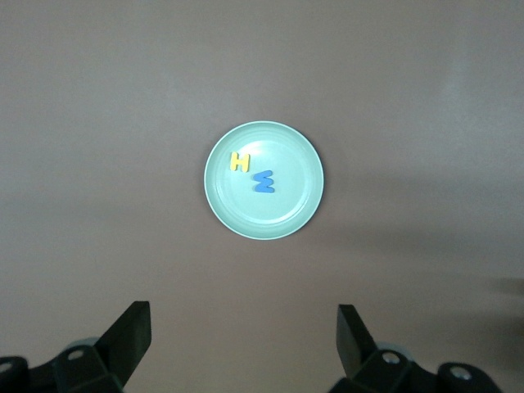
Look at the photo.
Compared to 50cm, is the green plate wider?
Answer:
No.
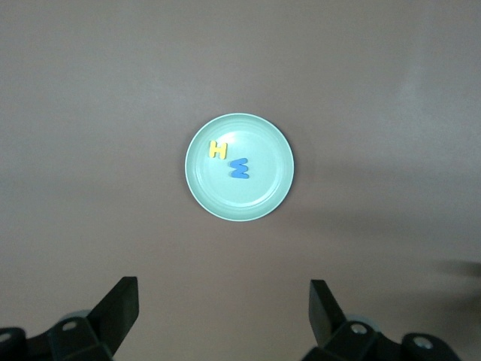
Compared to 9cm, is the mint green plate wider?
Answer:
Yes.
